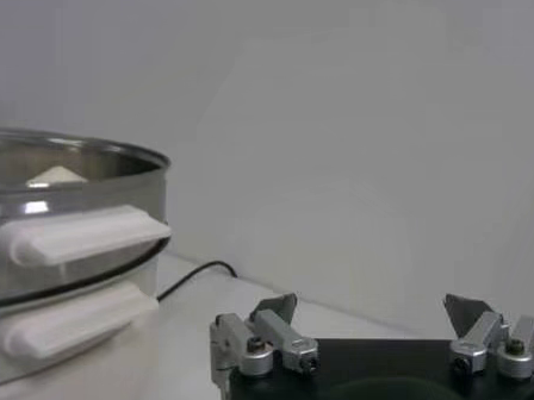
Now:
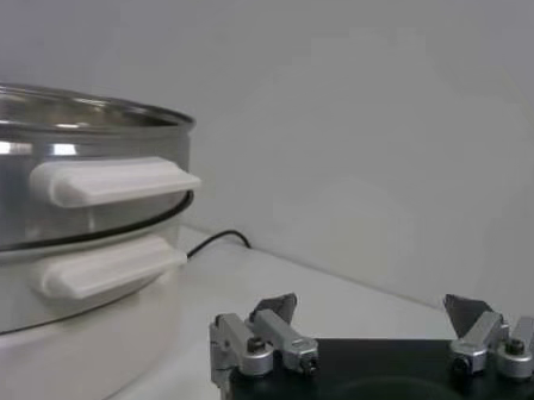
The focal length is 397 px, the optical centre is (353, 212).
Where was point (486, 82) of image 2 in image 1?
[462, 111]
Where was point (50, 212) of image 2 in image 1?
[13, 271]
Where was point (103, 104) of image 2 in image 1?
[79, 143]
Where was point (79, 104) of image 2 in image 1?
[55, 144]
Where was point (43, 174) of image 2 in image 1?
[5, 235]
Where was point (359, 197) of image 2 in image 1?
[342, 225]
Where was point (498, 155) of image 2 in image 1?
[476, 182]
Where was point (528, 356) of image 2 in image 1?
on the gripper
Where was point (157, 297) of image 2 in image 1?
[133, 341]
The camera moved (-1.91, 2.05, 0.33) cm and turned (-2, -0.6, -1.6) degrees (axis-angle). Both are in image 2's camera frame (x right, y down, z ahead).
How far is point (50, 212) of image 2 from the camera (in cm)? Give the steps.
Match in image 1: (13, 271)
Lens distortion: small
With the camera's turn undone = (13, 271) rotated by (2, 0.6, 1.6) degrees = (20, 247)
Disparity in y = 247 - 212 = 35 px
Pixels from centre = 247 - 212 = 35 px
Depth = (focal length · move down - pixels from centre · move ahead) / disparity = (397 · 2.05 - 35 · 0.33) / 35 = (813.85 - 11.55) / 35 = 802.3 / 35 = 22.9 cm
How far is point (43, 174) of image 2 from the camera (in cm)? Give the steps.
Match in image 1: (5, 235)
Lens distortion: small
With the camera's turn undone = (5, 235) rotated by (2, 0.6, 1.6) degrees = (12, 211)
Disparity in y = 211 - 174 = 37 px
Pixels from centre = 211 - 212 = -1 px
Depth = (focal length · move down - pixels from centre · move ahead) / disparity = (397 · 2.05 - (-1) · 0.33) / 37 = (813.85 - (-0.33)) / 37 = 814.18 / 37 = 22.0 cm
